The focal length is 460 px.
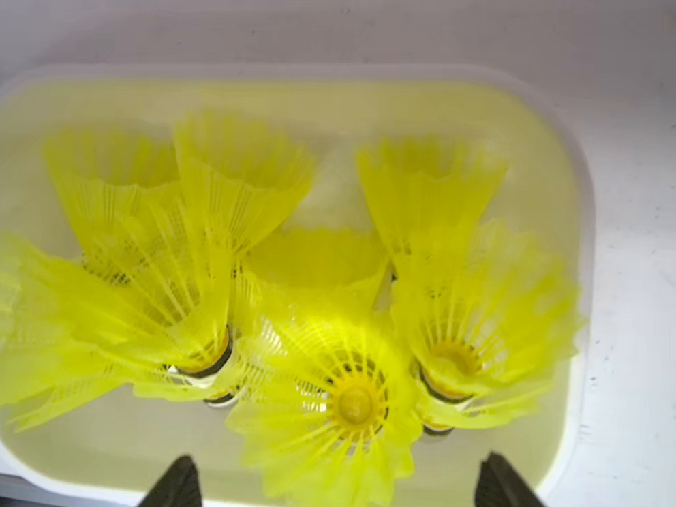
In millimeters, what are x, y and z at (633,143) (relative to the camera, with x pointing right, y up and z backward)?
(136, 48, -212)

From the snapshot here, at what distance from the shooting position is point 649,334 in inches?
8.82

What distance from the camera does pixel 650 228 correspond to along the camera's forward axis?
0.712 feet

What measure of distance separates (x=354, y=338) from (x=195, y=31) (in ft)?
0.536

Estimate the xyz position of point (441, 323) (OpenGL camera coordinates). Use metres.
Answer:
(0.038, -0.023, -0.172)

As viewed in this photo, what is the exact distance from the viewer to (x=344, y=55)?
0.218 m

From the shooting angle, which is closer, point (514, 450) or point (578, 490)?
point (514, 450)

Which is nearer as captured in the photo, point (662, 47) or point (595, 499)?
point (662, 47)

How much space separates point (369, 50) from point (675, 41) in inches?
5.42

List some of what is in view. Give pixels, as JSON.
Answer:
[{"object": "storage box", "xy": [582, 208]}]

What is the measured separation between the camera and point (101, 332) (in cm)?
16.9

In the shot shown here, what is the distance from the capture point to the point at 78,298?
17.0cm

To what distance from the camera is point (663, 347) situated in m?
0.224

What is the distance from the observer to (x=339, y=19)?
216 mm

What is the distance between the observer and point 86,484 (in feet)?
0.630

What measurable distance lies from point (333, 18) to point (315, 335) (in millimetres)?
142

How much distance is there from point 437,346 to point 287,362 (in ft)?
0.182
